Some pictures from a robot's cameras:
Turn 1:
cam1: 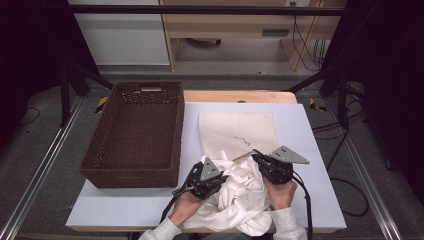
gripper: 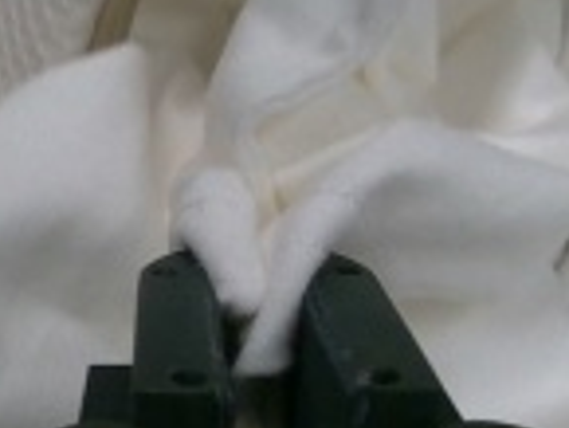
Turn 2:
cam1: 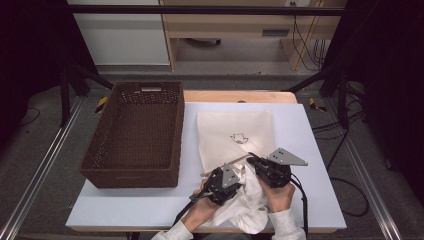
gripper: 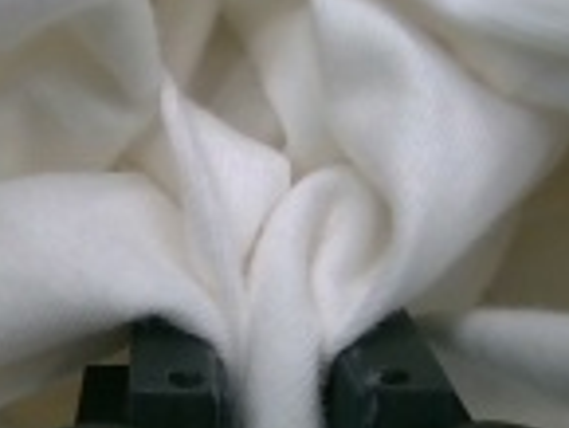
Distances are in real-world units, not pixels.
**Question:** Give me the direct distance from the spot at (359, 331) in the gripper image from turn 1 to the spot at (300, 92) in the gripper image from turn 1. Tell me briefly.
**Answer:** 3.0 cm

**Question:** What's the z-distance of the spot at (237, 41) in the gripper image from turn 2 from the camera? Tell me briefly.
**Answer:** 10.4 cm or so.

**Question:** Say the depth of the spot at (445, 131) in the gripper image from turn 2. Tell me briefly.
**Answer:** Somewhere near 9.0 cm.

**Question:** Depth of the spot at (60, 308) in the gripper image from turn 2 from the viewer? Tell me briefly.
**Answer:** Estimated at 8.6 cm.

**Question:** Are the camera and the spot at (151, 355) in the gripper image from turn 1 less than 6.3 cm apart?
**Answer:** no

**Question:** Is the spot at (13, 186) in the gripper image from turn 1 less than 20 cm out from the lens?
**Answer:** yes

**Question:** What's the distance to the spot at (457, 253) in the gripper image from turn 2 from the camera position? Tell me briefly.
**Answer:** 9.3 cm or so.

